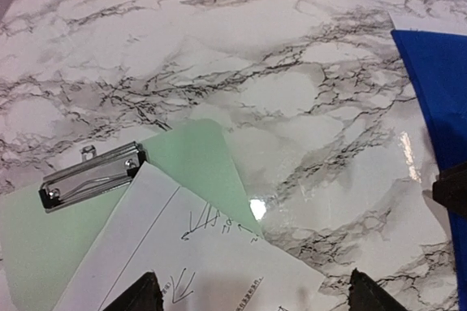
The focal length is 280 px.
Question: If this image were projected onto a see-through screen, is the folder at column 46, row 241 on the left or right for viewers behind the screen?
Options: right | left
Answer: right

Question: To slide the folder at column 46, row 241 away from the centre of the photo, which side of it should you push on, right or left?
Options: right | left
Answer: right

